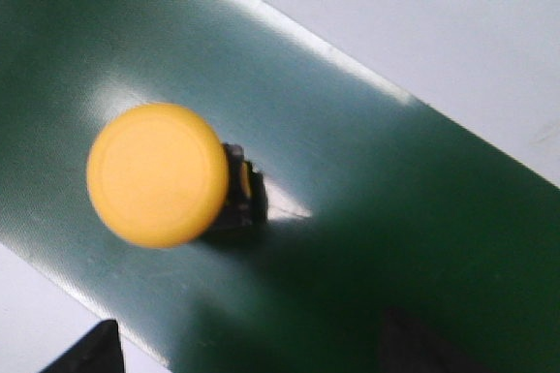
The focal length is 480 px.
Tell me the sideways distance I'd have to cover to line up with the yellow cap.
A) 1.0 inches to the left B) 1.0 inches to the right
A) 1.0 inches to the left
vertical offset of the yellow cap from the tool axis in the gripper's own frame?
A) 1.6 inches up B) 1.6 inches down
A) 1.6 inches up
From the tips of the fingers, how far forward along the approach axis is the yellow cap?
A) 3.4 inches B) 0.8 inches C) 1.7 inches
B) 0.8 inches
